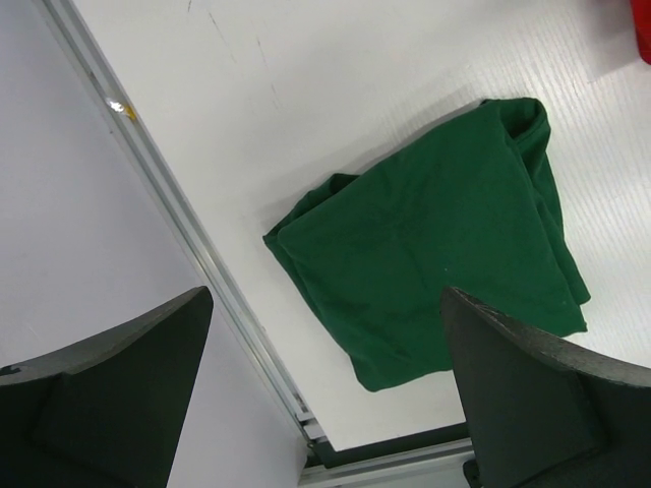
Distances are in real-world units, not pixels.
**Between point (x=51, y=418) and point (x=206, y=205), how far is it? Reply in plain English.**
approx 0.363 metres

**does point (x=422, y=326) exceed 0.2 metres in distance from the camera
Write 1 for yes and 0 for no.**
1

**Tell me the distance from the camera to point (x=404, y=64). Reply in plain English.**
It's about 0.328 metres away.

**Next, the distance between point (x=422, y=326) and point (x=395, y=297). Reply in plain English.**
Just about 0.037 metres.

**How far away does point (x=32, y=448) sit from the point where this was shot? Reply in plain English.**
It's roughly 0.062 metres from the lens.

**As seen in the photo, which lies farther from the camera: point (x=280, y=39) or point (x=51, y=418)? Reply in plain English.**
Point (x=280, y=39), I'd say.

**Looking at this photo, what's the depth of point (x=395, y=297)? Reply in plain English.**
0.361 metres.

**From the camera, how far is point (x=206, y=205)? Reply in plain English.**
About 0.412 metres.

